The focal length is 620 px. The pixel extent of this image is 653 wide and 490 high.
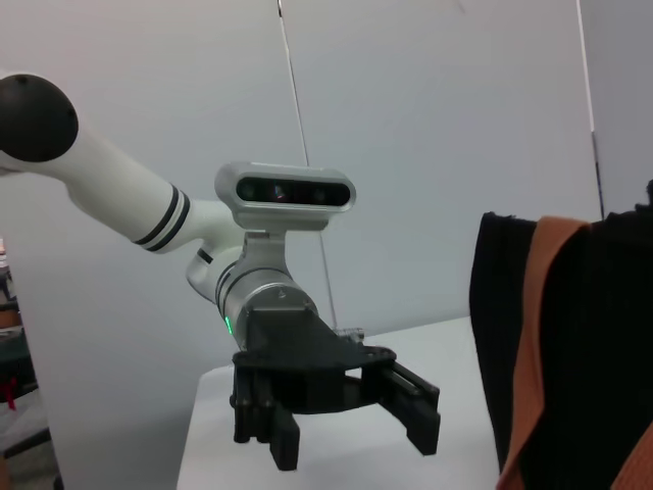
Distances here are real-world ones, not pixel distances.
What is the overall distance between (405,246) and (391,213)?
0.048 metres

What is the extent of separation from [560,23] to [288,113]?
0.380 metres

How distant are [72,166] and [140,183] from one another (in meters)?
0.053

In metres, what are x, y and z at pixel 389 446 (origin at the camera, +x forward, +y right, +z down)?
(0.500, 0.045, 0.161)

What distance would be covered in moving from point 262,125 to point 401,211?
21.0 cm

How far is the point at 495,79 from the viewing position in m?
0.812

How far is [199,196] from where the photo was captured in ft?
2.492

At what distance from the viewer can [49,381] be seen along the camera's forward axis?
757 mm

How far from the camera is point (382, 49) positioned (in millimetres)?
779

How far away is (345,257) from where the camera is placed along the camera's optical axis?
80.4 centimetres

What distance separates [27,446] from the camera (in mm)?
2306

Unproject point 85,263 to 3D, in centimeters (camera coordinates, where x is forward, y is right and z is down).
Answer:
(74.6, -29.7, 2.1)

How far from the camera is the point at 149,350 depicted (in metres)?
0.774

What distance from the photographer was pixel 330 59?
768 mm

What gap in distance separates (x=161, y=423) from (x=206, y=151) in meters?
0.348

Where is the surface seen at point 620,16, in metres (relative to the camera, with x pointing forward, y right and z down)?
(0.800, 0.368, -0.295)

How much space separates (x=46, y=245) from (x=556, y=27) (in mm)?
698

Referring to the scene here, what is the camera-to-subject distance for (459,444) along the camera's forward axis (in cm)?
48.6
